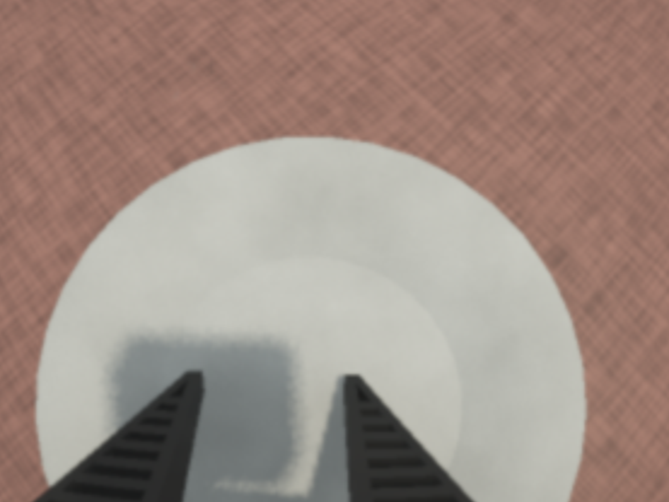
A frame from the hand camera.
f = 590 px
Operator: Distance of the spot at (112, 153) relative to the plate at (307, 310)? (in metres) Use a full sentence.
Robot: The plate at (307, 310) and the spot at (112, 153) sit about 0.091 meters from each other.
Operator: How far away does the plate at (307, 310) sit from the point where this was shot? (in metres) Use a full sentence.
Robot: The plate at (307, 310) has a depth from the camera of 0.184 meters.
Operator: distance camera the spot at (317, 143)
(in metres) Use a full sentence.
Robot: From the viewpoint of this photo, the spot at (317, 143) is 0.185 meters away.
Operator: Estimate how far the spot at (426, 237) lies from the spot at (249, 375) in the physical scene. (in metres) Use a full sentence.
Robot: The actual distance between the spot at (249, 375) and the spot at (426, 237) is close to 0.069 meters.
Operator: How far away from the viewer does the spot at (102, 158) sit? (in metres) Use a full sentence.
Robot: The distance from the camera to the spot at (102, 158) is 0.201 meters.
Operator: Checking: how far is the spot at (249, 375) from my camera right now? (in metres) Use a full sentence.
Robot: Relative to the camera, the spot at (249, 375) sits at a depth of 0.178 meters.
